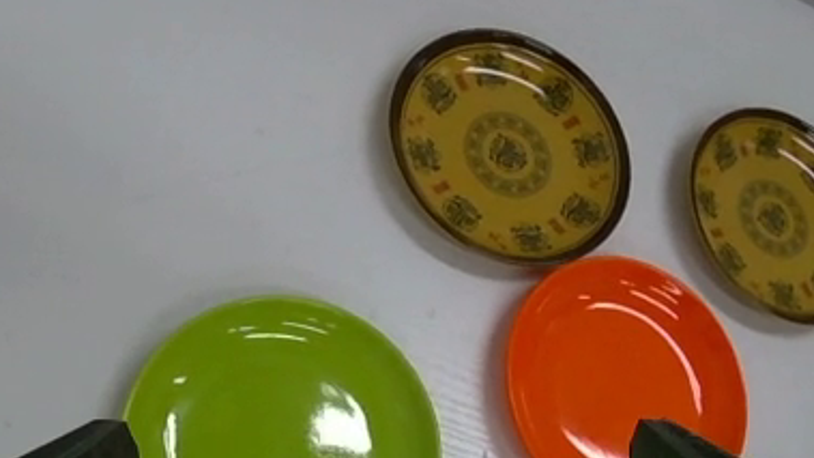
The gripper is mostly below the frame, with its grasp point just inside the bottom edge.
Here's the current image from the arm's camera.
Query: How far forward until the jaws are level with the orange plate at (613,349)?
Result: Around 21.4cm
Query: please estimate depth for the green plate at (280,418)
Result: Around 39.9cm
